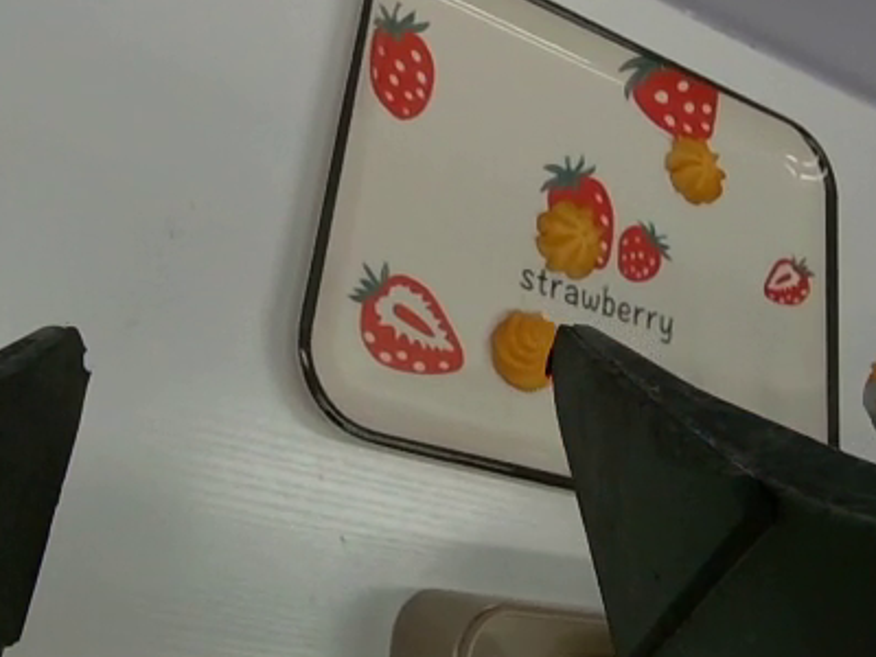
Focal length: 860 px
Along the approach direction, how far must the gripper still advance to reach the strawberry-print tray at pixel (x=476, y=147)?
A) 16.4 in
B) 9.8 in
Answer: B
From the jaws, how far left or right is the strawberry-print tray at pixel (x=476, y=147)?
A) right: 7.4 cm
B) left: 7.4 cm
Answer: A
